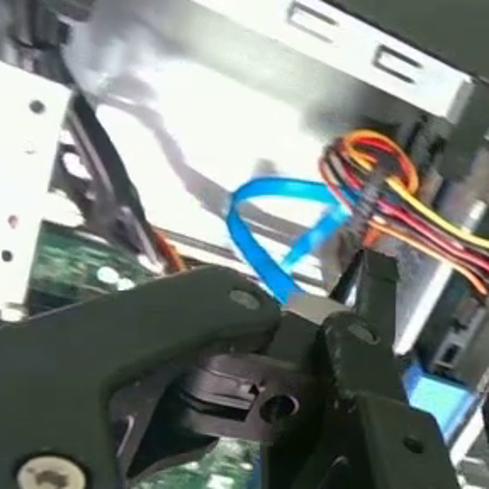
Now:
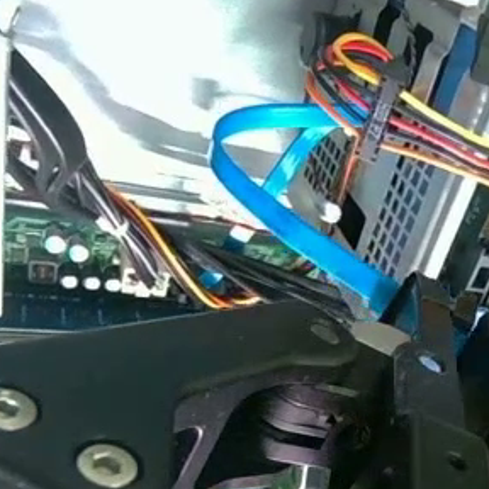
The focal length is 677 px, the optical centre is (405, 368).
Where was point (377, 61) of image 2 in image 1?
[381, 154]
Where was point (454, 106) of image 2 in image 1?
[447, 203]
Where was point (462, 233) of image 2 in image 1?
[437, 311]
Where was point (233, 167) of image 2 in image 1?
[240, 219]
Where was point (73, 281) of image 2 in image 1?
hidden
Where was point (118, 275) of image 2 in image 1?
hidden
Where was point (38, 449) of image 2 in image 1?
on the gripper
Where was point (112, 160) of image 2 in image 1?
[173, 213]
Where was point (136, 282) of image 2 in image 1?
hidden
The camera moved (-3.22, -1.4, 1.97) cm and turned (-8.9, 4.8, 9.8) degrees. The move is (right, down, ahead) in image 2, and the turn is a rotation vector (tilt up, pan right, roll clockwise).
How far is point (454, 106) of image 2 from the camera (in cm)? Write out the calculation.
Same point in image 1: (447, 203)
Lens distortion: small
Without the rotation = (447, 203) rotated by (8.9, -4.8, -9.8) degrees = (352, 87)
Shift in x = 352 - 454 = -102 px
Pixels from centre = 352 - 405 = -53 px
Depth = (focal length * move right - pixels from centre * move ahead) / shift = (677 * (-3.22) - (-53) * 1.97) / (-102) = (-2179.94 - (-104.41)) / (-102) = -2075.53 / (-102) = 20.3 cm
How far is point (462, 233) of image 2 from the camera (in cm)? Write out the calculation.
Same point in image 1: (437, 311)
Lens distortion: small
Without the rotation = (437, 311) rotated by (8.9, -4.8, -9.8) degrees = (361, 203)
Shift in x = 361 - 462 = -101 px
Pixels from centre = 361 - 405 = -44 px
Depth = (focal length * move right - pixels from centre * move ahead) / shift = (677 * (-3.22) - (-44) * 1.97) / (-101) = (-2179.94 - (-86.68)) / (-101) = -2093.26 / (-101) = 20.7 cm
